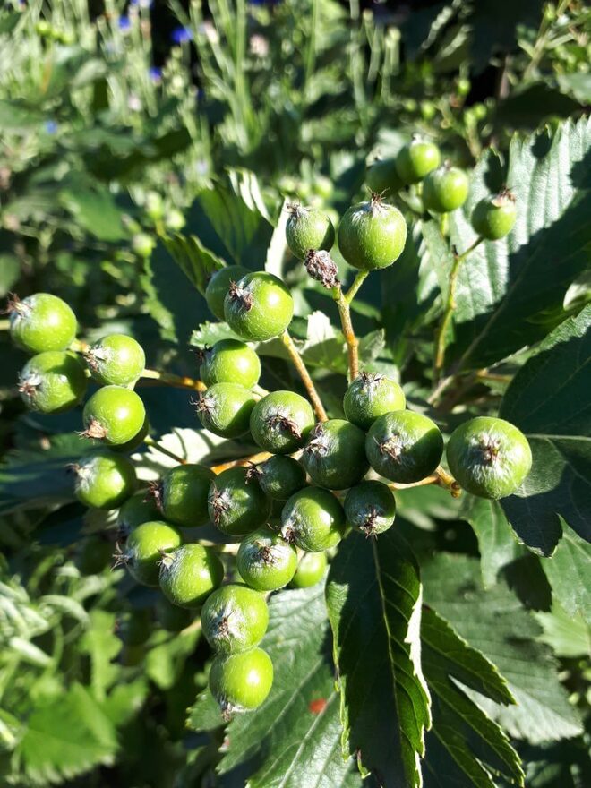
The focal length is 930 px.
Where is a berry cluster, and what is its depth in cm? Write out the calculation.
Pixel: (278, 422)
Edge pixels: (125, 637), (497, 198)
Apparent size = sqrt((497 - 125)^2 + (637 - 198)^2) = 575 px
True size ≈ 8.0 cm
Distance from the camera = focal length * true size / apparent size = 930 * 8.0 / 575 = 12.9 cm
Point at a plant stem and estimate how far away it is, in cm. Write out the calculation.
Pixel: (449, 308)
Edge pixels: (433, 378), (478, 236)
Apparent size = sqrt((478 - 433)^2 + (378 - 236)^2) = 149 px
True size ≈ 2.6 cm
Distance from the camera = focal length * true size / apparent size = 930 * 2.6 / 149 = 16.2 cm
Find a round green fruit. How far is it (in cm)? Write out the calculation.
Pixel: (489, 457)
Edge pixels: (451, 435), (525, 477)
Apparent size = sqrt((525 - 451)^2 + (477 - 435)^2) = 85 px
True size ≈ 1.1 cm
Distance from the camera = focal length * true size / apparent size = 930 * 1.1 / 85 = 12.0 cm
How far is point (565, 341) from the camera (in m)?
0.140
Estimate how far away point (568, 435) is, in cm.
13.8
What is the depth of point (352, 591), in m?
0.143
